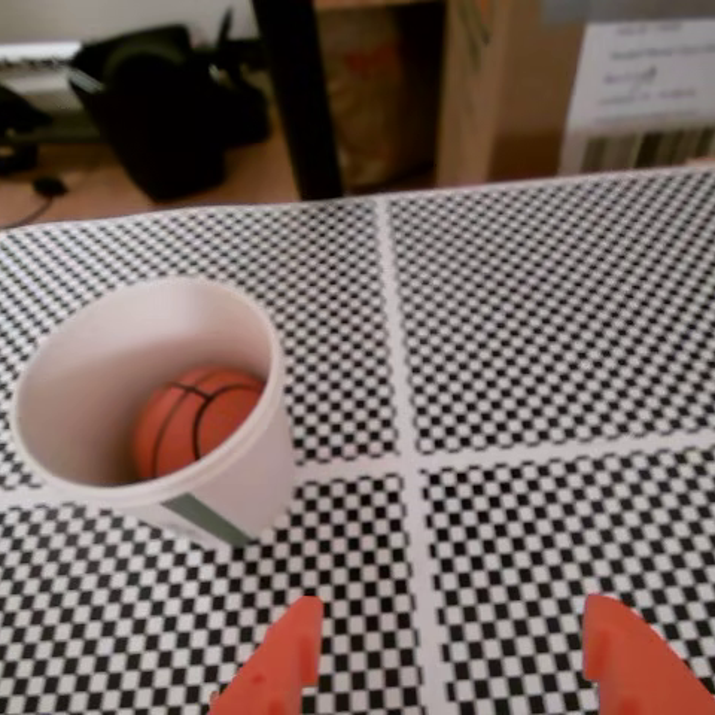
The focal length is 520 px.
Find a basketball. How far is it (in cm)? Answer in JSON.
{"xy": [195, 425], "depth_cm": 19.8}
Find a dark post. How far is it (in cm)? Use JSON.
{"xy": [300, 97], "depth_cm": 32.2}
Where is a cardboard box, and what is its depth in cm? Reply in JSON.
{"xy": [684, 82], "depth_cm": 50.5}
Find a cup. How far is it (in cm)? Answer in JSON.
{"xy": [230, 493], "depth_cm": 18.2}
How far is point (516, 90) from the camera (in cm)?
49.5
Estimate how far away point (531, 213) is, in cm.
35.7
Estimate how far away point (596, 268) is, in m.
0.327
